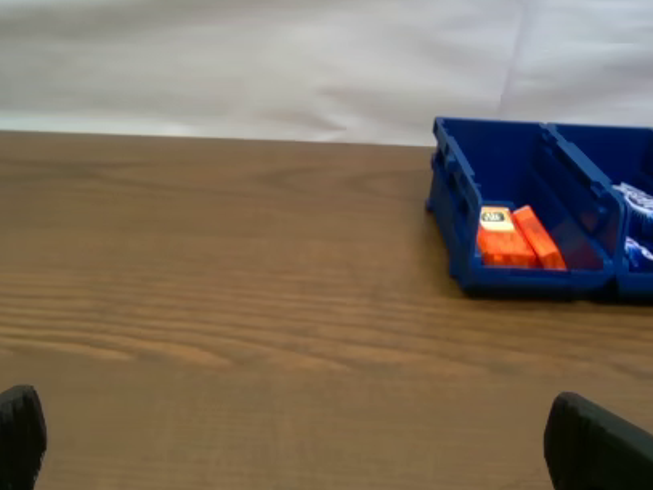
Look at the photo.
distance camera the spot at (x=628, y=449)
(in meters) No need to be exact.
Its depth is about 0.08 m.
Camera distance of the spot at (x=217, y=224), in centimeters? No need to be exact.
Looks like 45 cm.
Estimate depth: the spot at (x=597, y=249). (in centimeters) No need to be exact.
It's about 37 cm away.
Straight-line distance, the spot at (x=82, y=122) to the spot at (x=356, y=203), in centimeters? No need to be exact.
~33 cm
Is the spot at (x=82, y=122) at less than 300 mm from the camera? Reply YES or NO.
NO
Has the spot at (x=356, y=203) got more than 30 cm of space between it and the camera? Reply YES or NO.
YES
